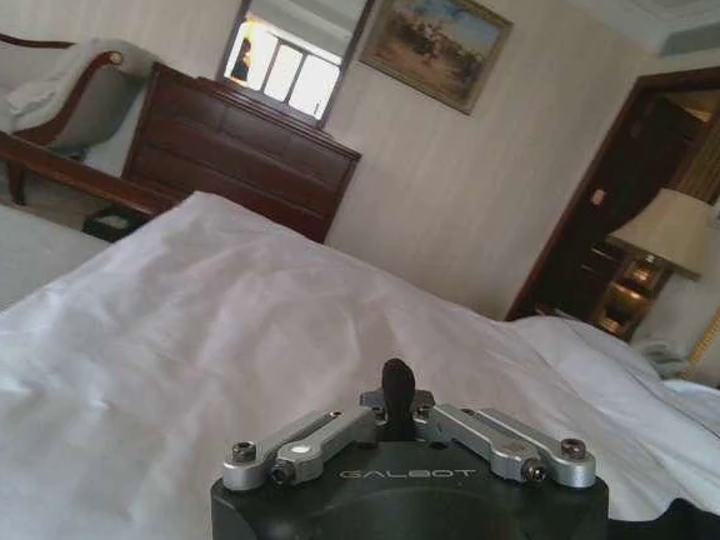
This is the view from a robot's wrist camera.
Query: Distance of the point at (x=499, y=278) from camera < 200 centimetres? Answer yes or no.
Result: No
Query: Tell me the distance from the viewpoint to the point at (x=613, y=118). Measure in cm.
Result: 342.4
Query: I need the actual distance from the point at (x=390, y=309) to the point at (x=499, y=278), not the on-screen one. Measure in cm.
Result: 276.2
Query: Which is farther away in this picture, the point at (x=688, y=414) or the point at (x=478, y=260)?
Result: point at (x=478, y=260)
